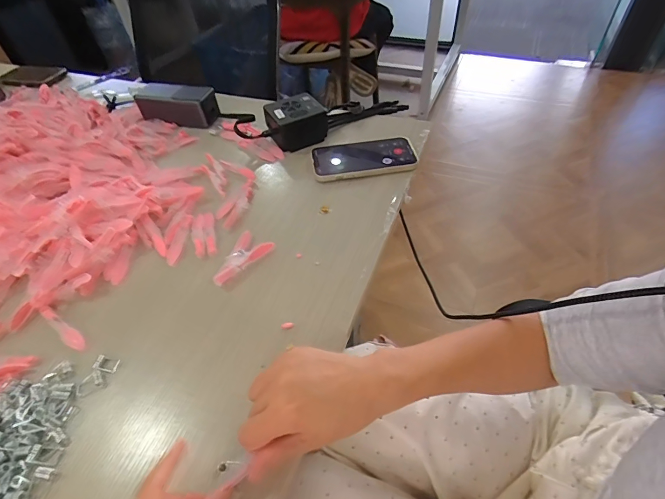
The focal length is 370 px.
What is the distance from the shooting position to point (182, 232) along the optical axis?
0.457 meters

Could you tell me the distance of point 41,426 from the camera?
0.312 m

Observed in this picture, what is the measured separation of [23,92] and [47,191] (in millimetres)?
385

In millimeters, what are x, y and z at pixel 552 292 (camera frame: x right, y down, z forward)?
(749, 145, 1272)

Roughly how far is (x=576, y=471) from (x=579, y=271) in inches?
46.64

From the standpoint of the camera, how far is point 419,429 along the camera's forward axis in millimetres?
365

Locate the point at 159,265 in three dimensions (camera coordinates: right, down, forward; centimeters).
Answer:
(-19.7, 1.8, 42.5)

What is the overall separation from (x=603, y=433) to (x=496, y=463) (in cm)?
11.4

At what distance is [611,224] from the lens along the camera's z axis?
1480mm

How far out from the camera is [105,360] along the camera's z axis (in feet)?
1.170

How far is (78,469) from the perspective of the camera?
0.984 feet

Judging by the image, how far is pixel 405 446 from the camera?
36.7cm

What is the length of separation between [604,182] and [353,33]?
4.124 feet

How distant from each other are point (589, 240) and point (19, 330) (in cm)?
166.8

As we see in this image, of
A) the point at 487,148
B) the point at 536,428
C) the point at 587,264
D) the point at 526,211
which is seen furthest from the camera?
the point at 487,148

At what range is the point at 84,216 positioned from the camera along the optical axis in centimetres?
44.8

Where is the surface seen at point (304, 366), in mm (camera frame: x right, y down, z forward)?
(-22, 90, 288)

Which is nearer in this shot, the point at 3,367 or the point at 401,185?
the point at 3,367

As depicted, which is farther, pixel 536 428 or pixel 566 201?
pixel 566 201

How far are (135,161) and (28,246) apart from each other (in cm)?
19.3

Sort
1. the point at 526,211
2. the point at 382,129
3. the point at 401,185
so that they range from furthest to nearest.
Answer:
the point at 526,211
the point at 382,129
the point at 401,185

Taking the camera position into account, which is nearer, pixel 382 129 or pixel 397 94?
pixel 382 129

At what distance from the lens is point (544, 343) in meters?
0.333
